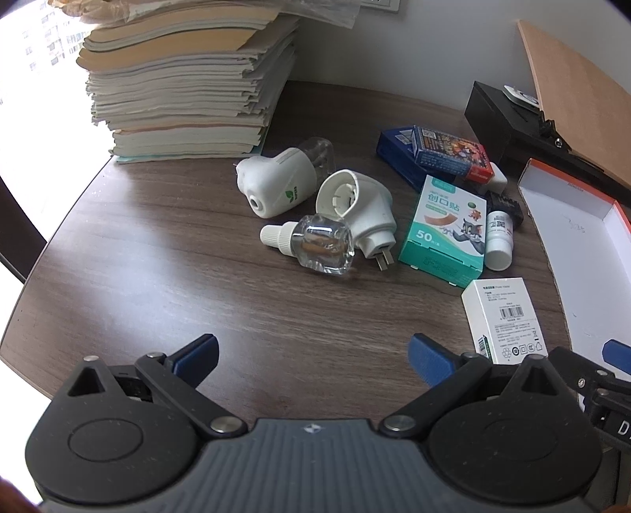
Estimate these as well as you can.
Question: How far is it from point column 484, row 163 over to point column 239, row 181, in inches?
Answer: about 9.9 in

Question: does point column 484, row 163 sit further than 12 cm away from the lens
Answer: yes

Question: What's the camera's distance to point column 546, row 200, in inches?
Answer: about 12.5 in

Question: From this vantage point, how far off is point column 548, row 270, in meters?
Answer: about 0.253 m

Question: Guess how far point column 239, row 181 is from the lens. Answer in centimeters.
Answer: about 24.8 cm

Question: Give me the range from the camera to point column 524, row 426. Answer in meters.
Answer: about 0.049 m

